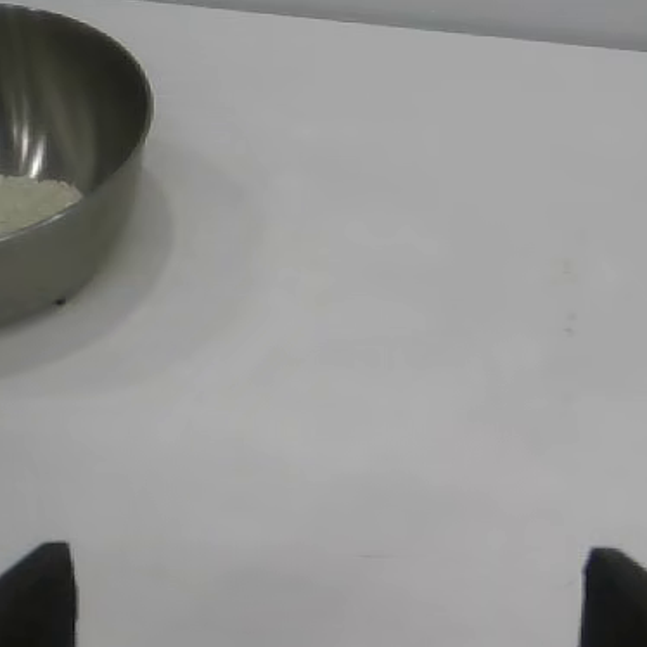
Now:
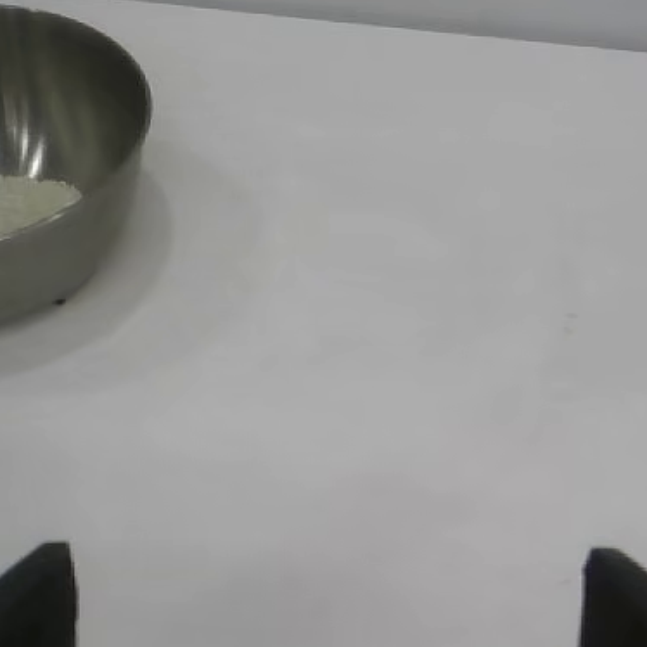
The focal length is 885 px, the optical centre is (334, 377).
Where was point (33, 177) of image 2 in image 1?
[34, 177]
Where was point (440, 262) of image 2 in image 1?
[441, 262]
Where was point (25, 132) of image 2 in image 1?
[25, 132]
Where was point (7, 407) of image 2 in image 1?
[7, 407]
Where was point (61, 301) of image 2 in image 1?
[61, 302]
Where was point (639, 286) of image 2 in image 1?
[640, 286]
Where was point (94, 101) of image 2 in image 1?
[94, 101]
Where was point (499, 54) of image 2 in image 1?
[500, 54]
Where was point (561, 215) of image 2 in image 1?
[562, 215]
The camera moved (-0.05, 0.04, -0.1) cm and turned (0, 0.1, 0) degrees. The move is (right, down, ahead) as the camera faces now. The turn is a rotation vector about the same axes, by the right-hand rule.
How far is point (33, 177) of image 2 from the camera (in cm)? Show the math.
Match in image 1: (34, 177)
Lens distortion: small
Corrected for the turn = (34, 177) rotated by (0, -0.1, 0) degrees = (32, 177)
Parallax in x = 32 - 33 = -1 px, too small to triangulate
Depth ≈ 47.6 cm
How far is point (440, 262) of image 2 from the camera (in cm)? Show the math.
Match in image 1: (441, 262)
Lens distortion: small
Corrected for the turn = (441, 262) rotated by (0, -0.1, 0) degrees = (439, 262)
Parallax in x = 439 - 440 = -1 px, too small to triangulate
Depth ≈ 46.2 cm
